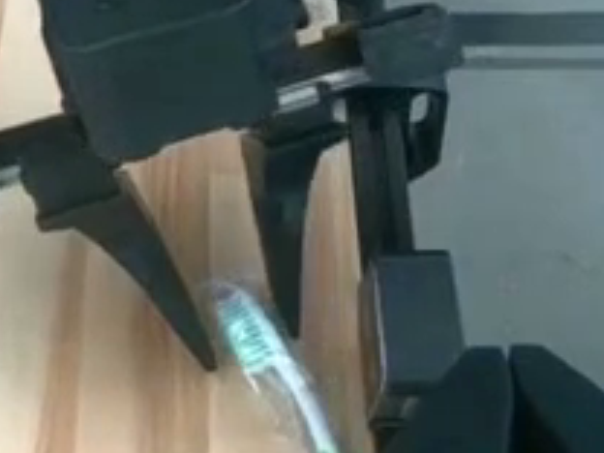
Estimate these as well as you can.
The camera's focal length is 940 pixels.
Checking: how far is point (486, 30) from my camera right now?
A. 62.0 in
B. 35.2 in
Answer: A.
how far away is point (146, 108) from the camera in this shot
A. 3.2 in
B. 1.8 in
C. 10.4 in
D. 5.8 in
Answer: C.
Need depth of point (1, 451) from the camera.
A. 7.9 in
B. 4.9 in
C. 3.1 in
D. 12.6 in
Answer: D.
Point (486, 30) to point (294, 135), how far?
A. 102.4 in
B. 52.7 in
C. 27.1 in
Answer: B.
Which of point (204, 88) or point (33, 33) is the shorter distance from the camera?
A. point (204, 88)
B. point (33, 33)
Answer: A.
